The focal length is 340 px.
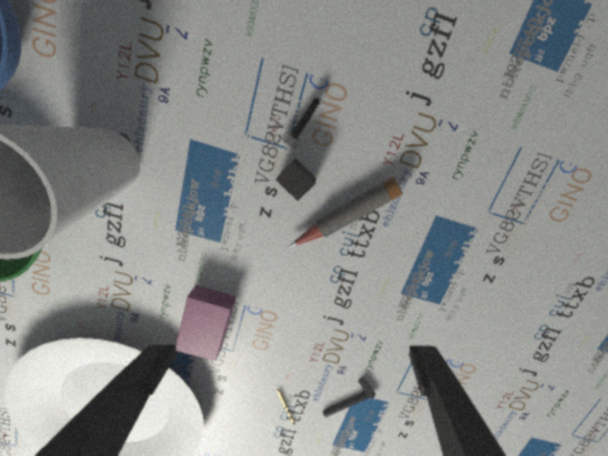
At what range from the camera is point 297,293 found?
0.342 meters

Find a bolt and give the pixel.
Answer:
[300,124]

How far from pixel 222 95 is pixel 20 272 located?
23.0 centimetres

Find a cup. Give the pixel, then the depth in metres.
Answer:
(9, 191), 0.251 metres

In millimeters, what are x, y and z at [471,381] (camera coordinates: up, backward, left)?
(-171, -367, -187)

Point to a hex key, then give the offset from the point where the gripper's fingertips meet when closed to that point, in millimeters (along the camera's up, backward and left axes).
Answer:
(352, 399), offset (-153, -269, -59)

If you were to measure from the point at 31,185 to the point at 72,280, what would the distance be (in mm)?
124

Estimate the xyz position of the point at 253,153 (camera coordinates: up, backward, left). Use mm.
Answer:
(63, -295, 42)

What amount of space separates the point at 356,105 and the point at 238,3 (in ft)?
0.373

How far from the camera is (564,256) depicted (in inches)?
12.06

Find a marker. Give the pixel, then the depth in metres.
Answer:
(351, 212), 0.289 metres

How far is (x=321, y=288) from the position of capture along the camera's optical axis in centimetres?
33.8

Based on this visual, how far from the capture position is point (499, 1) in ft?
0.789

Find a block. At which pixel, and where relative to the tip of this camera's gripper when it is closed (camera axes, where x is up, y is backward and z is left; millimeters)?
(297, 179), offset (78, -167, 2)

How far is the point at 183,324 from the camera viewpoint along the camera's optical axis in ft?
1.105

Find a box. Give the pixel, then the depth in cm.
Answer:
(205, 322), 33.4 cm

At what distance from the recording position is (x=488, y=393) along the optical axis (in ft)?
1.217

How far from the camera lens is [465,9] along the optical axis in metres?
0.244

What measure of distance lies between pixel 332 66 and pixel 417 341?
0.278 metres

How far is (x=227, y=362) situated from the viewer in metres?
0.379

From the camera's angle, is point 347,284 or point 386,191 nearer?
point 386,191
